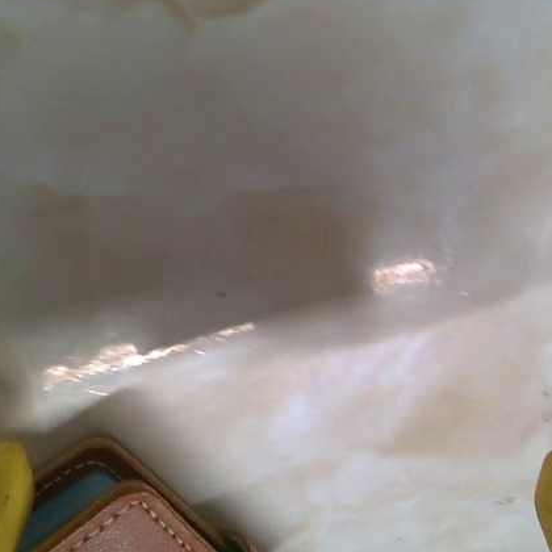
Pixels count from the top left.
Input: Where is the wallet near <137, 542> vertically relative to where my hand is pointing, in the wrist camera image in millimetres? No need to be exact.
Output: 13 millimetres down
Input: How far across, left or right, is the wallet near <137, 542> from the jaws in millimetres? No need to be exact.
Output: 27 millimetres to the left
